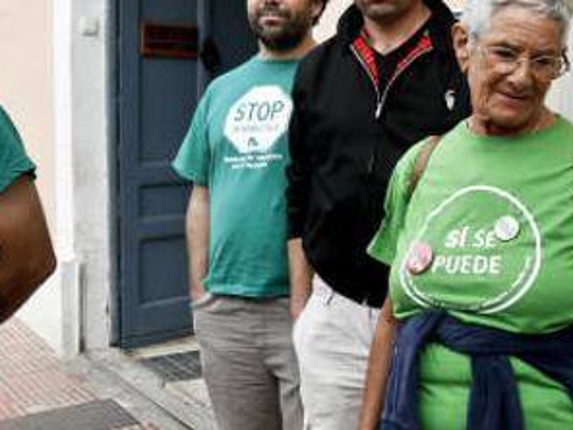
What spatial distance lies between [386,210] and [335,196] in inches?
16.8

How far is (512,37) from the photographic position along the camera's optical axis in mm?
1983

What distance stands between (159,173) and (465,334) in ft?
15.4

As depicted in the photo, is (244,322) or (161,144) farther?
(161,144)

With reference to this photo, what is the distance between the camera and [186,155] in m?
3.60

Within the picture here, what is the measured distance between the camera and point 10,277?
2.47m

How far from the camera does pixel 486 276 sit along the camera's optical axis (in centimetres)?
198

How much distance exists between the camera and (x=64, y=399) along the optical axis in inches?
227

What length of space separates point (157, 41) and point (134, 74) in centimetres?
26

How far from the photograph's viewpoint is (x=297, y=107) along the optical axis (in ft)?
9.70

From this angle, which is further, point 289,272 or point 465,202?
point 289,272

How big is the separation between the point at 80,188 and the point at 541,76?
15.5ft

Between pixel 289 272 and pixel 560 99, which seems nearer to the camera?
pixel 560 99

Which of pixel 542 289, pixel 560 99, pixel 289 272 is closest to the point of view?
pixel 542 289

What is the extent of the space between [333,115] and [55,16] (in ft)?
13.7

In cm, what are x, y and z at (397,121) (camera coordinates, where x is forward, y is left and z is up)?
(266, -31, 26)

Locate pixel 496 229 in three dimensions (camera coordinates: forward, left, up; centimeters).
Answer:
(199, -44, -3)

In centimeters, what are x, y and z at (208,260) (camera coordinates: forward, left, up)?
(354, 26, -16)

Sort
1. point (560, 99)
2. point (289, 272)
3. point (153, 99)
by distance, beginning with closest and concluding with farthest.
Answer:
point (560, 99)
point (289, 272)
point (153, 99)

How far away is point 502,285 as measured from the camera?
6.43 ft

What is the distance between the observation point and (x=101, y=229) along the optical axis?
6472 millimetres

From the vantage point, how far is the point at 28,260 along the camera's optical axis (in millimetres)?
2447

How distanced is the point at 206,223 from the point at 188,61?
3.09 meters
